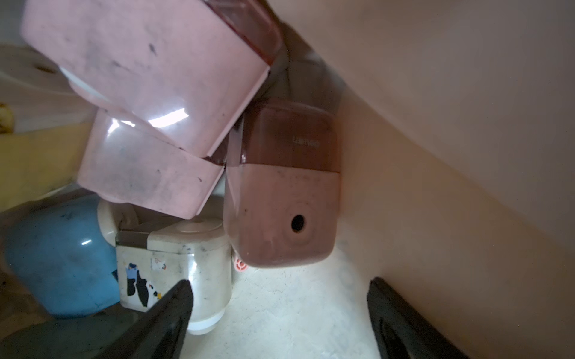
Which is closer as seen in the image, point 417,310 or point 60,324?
point 417,310

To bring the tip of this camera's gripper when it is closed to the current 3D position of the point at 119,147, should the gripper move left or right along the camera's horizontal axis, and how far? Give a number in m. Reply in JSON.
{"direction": "left", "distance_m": 0.078}

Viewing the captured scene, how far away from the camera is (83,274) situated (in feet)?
0.51

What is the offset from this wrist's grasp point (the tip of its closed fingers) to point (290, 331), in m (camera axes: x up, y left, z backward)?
(-0.048, -0.005, -0.041)

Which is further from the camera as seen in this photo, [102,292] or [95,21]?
[102,292]

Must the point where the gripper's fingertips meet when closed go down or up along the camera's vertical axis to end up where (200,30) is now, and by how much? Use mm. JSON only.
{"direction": "up", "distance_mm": 92}

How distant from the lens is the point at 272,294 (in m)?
0.14

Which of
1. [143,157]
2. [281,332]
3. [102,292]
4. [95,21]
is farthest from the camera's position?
[102,292]

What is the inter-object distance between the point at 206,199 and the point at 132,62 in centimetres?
6.9

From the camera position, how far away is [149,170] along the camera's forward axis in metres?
0.10

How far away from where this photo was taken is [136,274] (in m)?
0.13

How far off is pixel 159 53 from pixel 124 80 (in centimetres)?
1.5

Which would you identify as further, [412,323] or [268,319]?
[268,319]

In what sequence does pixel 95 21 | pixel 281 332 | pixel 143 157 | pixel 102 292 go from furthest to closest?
pixel 102 292 > pixel 281 332 > pixel 143 157 > pixel 95 21

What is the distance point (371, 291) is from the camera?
98 millimetres

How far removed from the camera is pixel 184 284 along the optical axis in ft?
0.29

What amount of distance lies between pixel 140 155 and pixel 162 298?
6.2 cm

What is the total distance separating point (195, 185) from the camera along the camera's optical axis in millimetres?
108

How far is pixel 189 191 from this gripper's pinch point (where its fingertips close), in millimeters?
67

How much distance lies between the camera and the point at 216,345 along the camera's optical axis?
6.13 inches

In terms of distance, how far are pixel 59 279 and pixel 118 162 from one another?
0.13 m

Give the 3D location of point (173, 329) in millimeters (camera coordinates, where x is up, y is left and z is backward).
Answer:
(-58, 44, -82)

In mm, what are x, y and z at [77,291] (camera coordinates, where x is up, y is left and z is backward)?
(-85, 161, -158)

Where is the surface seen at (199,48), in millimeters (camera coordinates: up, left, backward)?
(38, 26, -64)

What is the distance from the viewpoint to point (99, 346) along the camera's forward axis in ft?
0.47

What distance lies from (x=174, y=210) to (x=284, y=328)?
0.342 ft
